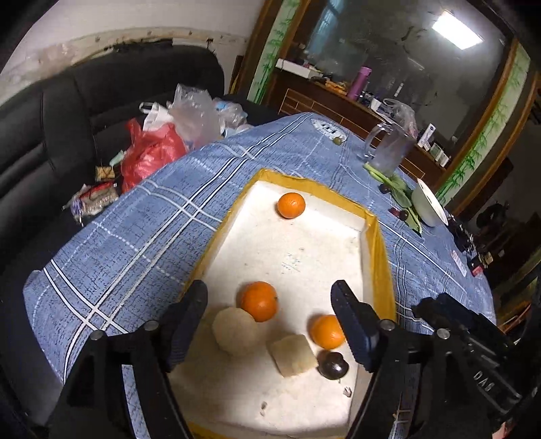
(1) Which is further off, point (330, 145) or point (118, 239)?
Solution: point (330, 145)
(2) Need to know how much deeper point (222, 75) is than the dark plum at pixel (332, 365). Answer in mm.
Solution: 862
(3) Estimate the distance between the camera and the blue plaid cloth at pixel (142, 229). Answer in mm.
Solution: 182
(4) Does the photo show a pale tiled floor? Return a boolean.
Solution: False
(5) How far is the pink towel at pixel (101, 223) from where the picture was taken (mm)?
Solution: Pink towel not found.
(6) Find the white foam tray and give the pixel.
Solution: (304, 256)
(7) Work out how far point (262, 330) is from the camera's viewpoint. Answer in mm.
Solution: 172
